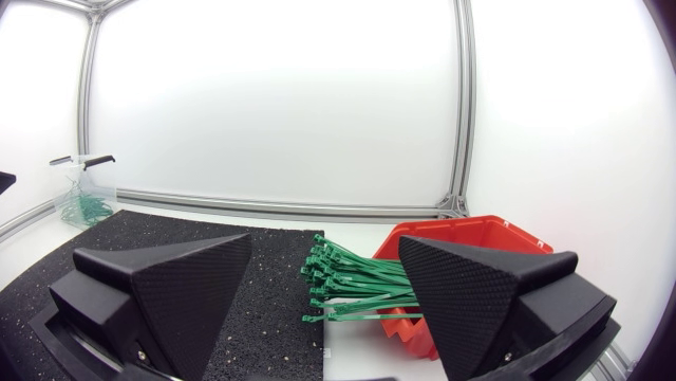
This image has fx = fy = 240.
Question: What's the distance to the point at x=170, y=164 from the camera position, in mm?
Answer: 622 millimetres

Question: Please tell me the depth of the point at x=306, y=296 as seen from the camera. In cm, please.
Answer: 31.2 centimetres

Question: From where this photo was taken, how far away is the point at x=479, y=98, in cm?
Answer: 52.0 centimetres

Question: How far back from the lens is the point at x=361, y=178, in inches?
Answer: 25.0 inches

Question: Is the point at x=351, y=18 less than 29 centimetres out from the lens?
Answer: no

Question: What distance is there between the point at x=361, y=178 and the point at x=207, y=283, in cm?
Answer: 58.5 centimetres

